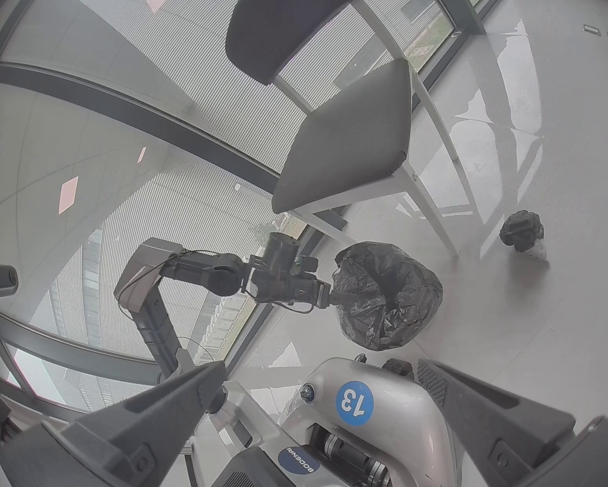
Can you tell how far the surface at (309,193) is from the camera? 41.7 centimetres.
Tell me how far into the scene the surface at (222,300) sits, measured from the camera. 109.2 centimetres.
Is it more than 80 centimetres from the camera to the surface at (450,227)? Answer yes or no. No.
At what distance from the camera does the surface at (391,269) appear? 47.1 centimetres.
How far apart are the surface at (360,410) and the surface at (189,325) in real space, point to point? 112.3 centimetres.
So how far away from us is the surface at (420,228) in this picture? 63.1 centimetres.
